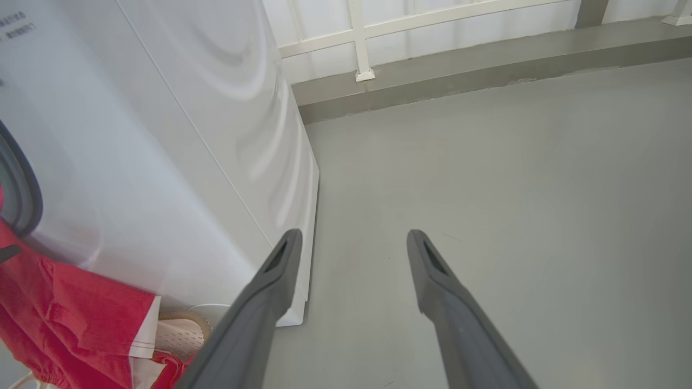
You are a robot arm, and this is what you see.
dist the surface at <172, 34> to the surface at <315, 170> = 0.489 metres
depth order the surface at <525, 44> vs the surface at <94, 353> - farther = The surface at <525, 44>
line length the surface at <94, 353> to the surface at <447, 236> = 0.568 metres
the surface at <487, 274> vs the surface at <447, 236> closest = The surface at <487, 274>
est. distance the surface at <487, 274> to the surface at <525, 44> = 0.991 metres
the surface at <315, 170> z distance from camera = 0.703 metres
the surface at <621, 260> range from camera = 0.416 metres
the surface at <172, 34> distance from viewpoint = 0.226 metres
